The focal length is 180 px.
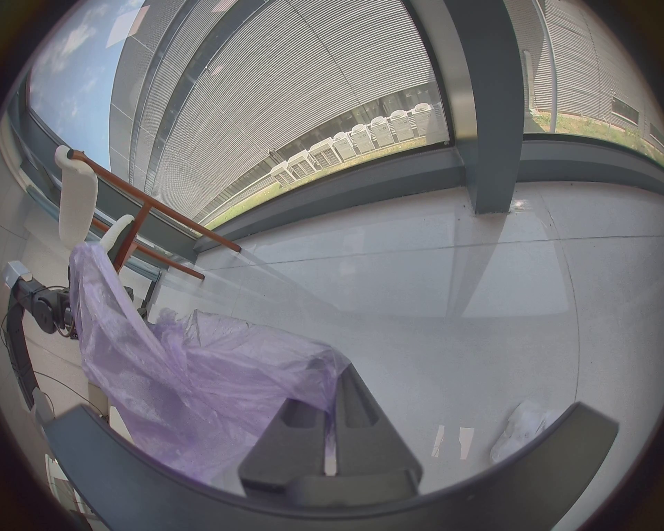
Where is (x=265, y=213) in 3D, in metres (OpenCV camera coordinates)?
(-0.220, -0.178, 0.575)

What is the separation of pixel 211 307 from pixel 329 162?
2.245ft

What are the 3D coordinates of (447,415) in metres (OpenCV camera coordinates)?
(0.155, 0.197, 0.169)

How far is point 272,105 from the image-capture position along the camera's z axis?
299 millimetres

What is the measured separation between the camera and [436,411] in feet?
0.586

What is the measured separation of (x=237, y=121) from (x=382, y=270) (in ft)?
1.586

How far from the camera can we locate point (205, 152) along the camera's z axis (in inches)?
16.68

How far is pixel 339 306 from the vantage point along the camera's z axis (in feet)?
1.104

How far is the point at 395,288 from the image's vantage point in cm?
29.2

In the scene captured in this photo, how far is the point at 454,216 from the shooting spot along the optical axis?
0.282 metres

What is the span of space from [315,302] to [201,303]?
676 mm

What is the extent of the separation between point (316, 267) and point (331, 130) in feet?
1.030

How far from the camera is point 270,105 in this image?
300 millimetres

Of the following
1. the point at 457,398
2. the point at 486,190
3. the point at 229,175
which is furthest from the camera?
the point at 229,175

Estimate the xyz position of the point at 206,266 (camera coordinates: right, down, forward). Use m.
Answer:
(-0.692, -0.003, 0.882)

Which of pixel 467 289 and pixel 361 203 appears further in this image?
pixel 361 203

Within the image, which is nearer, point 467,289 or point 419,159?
point 467,289

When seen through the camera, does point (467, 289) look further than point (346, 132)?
No

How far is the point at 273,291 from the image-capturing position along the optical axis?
45.9 centimetres

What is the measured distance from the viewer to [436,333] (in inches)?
8.95

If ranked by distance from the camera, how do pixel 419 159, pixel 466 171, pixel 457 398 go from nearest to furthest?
pixel 457 398, pixel 466 171, pixel 419 159

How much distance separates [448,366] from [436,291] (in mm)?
112

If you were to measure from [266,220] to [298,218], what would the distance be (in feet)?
0.431
